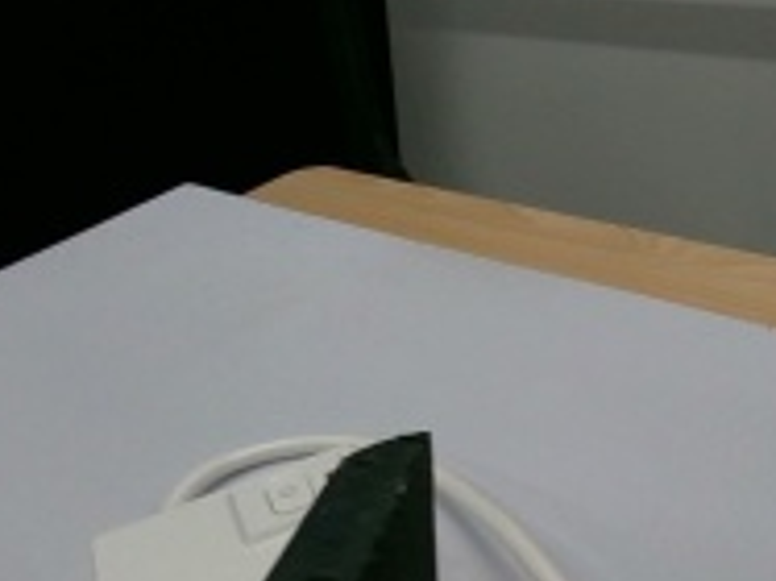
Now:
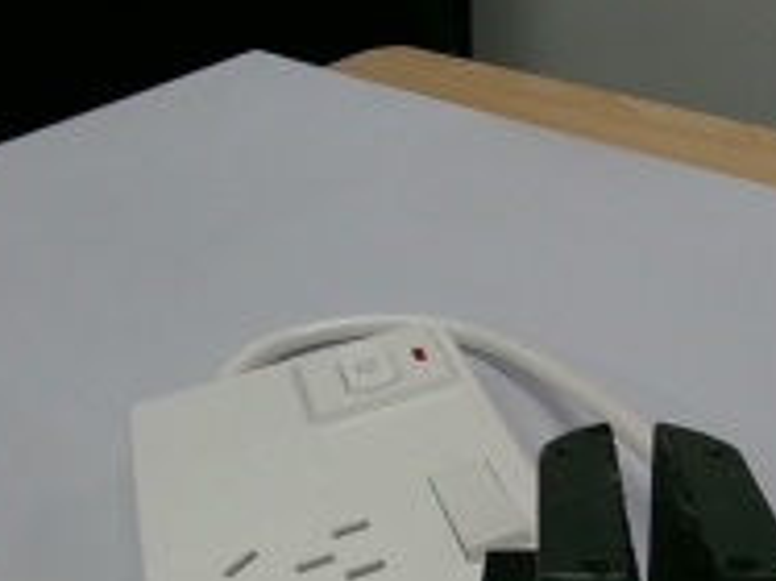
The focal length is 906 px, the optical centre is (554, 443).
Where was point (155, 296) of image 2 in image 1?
[108, 430]
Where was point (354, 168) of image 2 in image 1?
[279, 297]
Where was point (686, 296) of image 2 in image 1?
[562, 401]
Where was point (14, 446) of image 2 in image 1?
out of view
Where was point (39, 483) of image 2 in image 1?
out of view
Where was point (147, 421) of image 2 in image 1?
[108, 551]
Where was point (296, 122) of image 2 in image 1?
[226, 255]
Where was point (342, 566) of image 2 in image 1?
out of view
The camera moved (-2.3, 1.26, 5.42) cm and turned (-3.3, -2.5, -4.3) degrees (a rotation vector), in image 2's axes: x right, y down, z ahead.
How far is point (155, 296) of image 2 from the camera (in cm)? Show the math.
Same point in image 1: (108, 430)
Lens distortion: small
With the camera's turn undone = (108, 430) rotated by (3.3, 2.5, 4.3) degrees = (159, 347)
Parallax in y = 347 - 296 = 51 px
Pixels from centre = 347 - 443 = -96 px
Depth = (focal length * move down - pixels from centre * move ahead) / parallax = (906 * 1.26 - (-96) * 5.42) / 51 = (1141.56 - (-520.32)) / 51 = 1661.88 / 51 = 32.6 cm
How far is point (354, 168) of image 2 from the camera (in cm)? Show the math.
Same point in image 1: (279, 297)
Lens distortion: small
With the camera's turn undone = (279, 297) rotated by (3.3, 2.5, 4.3) degrees = (332, 226)
Parallax in y = 226 - 168 = 58 px
Pixels from centre = 226 - 443 = -217 px
Depth = (focal length * move down - pixels from centre * move ahead) / parallax = (906 * 1.26 - (-217) * 5.42) / 58 = (1141.56 - (-1176.14)) / 58 = 2317.7 / 58 = 40.0 cm
